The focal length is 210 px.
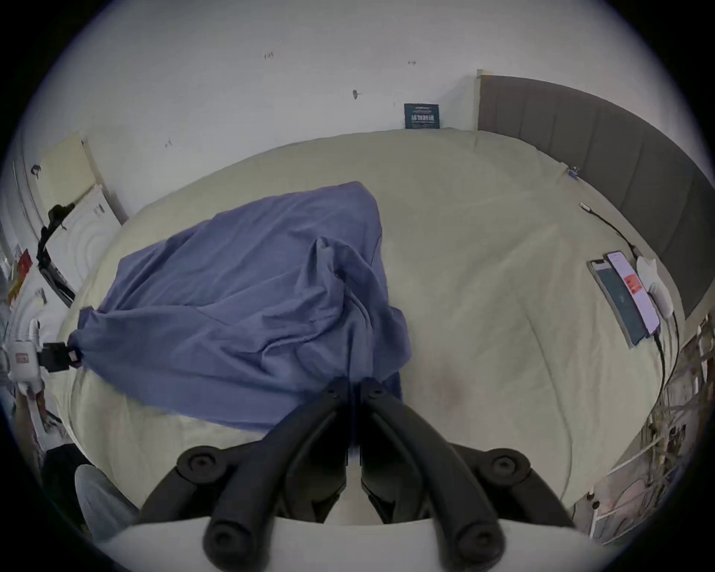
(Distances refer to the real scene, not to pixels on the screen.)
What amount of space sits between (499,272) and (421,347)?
0.409ft

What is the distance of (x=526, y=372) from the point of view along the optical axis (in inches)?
5.16

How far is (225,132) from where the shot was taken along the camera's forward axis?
696 mm

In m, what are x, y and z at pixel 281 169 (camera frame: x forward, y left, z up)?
(0.483, 0.200, 0.308)

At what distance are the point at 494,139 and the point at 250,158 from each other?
986 millimetres

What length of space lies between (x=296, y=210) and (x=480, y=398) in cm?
26.7

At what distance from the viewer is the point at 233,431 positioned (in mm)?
127

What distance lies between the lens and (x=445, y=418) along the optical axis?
0.411ft

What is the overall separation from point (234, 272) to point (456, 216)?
28.9 centimetres

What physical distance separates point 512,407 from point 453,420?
52mm

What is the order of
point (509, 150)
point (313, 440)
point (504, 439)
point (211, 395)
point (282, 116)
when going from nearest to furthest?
point (313, 440) < point (504, 439) < point (211, 395) < point (509, 150) < point (282, 116)

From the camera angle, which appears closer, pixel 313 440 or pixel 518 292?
pixel 313 440

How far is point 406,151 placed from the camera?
457 millimetres

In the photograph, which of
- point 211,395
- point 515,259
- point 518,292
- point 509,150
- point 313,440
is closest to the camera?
point 313,440

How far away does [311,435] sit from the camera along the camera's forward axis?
60 mm

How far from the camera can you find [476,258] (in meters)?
0.210

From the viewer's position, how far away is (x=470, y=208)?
0.267 metres

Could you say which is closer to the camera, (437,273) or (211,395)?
(211,395)

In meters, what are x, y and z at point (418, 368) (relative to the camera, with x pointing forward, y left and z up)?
(0.150, -0.046, -0.063)

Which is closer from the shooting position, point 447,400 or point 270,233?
point 447,400

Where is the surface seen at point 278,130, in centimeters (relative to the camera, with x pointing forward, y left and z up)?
(75.7, 36.4, 71.7)

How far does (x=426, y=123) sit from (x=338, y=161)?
0.702 metres

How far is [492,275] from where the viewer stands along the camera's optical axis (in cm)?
19.3
